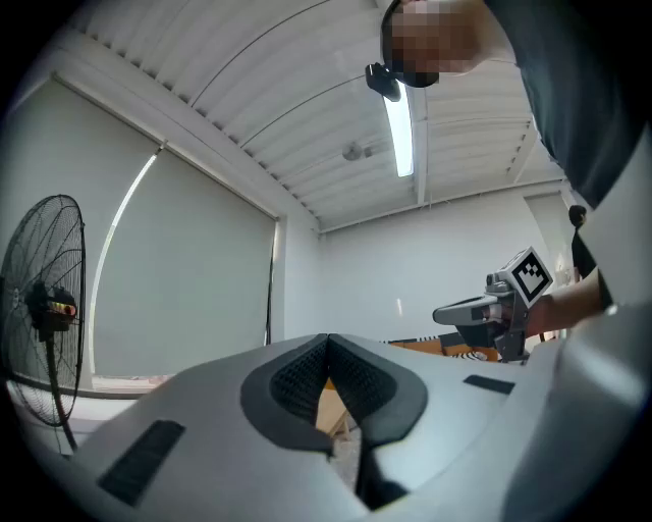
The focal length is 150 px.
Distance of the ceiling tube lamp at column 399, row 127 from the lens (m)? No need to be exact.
1.04 meters from the camera.
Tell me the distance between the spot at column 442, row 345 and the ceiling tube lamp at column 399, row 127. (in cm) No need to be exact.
approx 229 centimeters
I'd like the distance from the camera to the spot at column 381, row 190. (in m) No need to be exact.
The camera is 2.20 meters from the spot at column 381, row 190.
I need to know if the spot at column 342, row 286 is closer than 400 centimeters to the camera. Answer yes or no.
yes
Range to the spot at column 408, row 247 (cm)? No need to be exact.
216 centimeters or so.
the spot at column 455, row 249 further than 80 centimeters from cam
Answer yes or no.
yes
